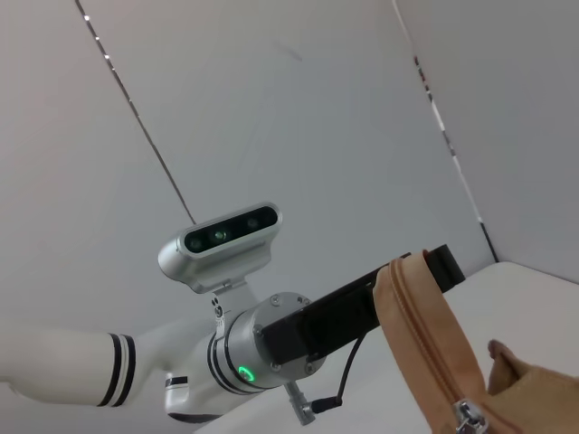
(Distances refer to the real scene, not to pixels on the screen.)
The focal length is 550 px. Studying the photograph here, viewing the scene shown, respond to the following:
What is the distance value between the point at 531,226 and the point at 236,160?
431 millimetres

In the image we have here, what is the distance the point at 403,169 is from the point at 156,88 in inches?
15.47

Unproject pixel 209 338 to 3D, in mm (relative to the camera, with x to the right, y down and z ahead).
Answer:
(-69, 96, 433)

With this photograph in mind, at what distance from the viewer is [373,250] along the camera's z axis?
0.88 metres

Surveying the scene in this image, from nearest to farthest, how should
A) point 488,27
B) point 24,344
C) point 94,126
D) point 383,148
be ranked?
point 24,344, point 488,27, point 94,126, point 383,148

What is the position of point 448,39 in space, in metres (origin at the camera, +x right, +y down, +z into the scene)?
(0.210, -0.248, 0.765)

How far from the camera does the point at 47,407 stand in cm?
81.0

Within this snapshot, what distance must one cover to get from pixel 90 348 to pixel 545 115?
0.55m

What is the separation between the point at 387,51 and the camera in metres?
0.84

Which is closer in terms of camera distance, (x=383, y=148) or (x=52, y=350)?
(x=52, y=350)

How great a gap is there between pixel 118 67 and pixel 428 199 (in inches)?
19.96

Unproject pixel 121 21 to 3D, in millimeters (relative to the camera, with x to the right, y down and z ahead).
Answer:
(-238, -268, 754)

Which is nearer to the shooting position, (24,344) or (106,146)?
(24,344)

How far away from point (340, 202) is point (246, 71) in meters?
0.24

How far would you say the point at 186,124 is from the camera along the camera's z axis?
0.79m

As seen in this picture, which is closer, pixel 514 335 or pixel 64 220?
pixel 514 335

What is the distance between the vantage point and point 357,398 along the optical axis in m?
0.71

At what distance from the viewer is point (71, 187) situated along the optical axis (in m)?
0.77

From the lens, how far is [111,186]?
2.564 feet

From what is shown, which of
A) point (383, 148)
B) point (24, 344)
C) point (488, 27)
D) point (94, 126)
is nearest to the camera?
point (24, 344)

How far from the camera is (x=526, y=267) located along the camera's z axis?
0.83 metres

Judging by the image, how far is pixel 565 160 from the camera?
25.50 inches

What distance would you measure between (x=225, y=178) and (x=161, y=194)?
96 mm
